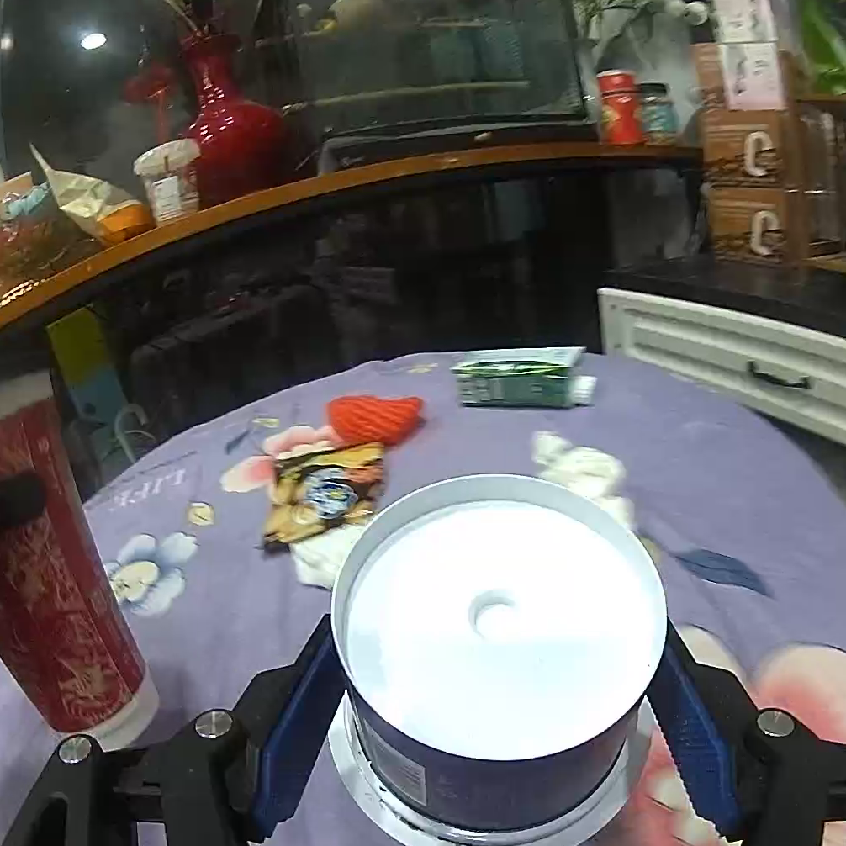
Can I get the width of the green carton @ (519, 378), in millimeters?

56 mm

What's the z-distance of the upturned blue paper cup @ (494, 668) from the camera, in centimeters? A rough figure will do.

8 cm

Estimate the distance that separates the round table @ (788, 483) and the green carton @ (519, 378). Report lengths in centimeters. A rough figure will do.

25 cm

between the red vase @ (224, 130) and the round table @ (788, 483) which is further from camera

The red vase

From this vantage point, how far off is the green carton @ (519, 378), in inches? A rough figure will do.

18 in

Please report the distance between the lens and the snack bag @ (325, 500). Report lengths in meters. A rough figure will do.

0.38 m

